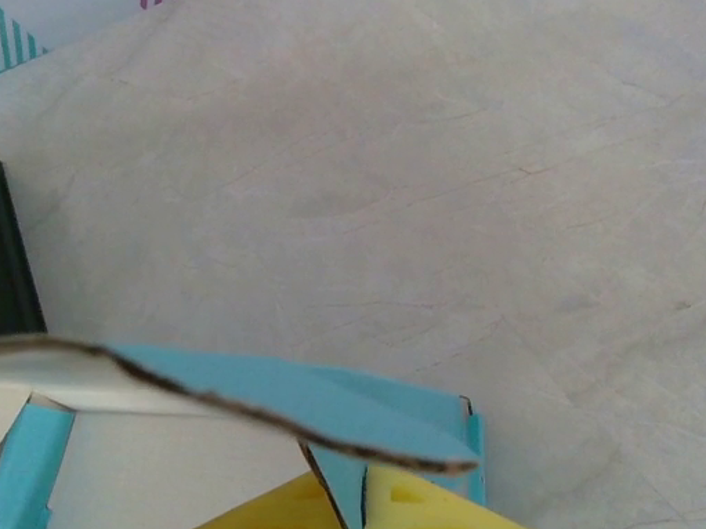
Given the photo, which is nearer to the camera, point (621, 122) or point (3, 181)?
point (621, 122)

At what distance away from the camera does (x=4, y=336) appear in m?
0.26

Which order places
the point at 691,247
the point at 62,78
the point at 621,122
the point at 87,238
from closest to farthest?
the point at 691,247, the point at 621,122, the point at 87,238, the point at 62,78

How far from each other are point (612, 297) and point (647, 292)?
0.01 meters

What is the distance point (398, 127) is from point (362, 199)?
0.04 meters

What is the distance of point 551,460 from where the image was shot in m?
0.18

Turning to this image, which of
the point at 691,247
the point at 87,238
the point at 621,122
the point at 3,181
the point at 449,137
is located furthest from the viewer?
the point at 3,181

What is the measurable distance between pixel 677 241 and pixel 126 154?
28.2 cm

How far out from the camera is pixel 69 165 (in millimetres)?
332

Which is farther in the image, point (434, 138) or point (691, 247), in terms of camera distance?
point (434, 138)

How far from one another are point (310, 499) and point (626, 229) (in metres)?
0.17

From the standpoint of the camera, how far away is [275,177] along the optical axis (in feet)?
0.89

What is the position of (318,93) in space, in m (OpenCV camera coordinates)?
(-0.018, -0.087, 0.282)

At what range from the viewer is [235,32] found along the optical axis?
1.060 feet

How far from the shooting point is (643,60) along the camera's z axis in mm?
226

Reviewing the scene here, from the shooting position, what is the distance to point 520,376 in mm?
196

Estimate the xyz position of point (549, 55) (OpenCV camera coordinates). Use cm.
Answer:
(8.6, -9.2, 24.3)

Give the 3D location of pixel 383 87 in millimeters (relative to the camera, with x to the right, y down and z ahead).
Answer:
(15, -86, 269)

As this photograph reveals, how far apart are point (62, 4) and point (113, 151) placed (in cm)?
13.1

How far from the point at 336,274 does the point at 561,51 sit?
139 mm

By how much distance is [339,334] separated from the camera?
0.23m

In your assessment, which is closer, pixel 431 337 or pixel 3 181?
pixel 431 337

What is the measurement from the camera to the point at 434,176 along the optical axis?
24.0 centimetres
